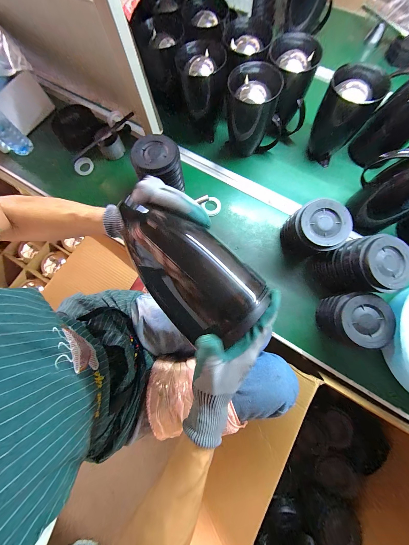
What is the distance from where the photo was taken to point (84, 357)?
1.018ft

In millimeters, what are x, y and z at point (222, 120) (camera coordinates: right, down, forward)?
(58, -482, 618)

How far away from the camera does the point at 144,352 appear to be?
18.18 inches

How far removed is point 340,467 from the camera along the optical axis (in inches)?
24.11

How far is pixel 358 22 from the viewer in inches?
27.31

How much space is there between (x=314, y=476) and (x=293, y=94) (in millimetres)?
1147

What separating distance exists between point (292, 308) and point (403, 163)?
0.407 m

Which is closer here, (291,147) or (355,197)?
(355,197)

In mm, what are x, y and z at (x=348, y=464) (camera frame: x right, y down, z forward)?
(454, 602, 607)

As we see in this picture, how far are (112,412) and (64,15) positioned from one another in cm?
88.0

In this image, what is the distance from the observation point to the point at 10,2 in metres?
0.520

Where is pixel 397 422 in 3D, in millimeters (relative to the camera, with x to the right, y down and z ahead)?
(459, 356, 456)

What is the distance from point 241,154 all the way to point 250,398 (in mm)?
677

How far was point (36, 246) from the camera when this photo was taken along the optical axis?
26.31 inches

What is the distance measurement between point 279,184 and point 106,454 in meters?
0.844

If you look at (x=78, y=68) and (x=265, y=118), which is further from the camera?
(x=78, y=68)

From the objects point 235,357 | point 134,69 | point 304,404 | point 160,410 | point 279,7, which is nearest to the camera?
point 235,357

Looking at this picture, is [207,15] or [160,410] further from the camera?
[207,15]

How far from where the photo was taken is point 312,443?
0.663 meters

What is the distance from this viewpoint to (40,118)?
687mm

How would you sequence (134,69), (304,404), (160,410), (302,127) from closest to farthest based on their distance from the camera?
1. (160,410)
2. (304,404)
3. (134,69)
4. (302,127)

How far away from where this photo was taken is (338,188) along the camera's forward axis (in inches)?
24.40

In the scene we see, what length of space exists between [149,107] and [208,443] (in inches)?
33.36
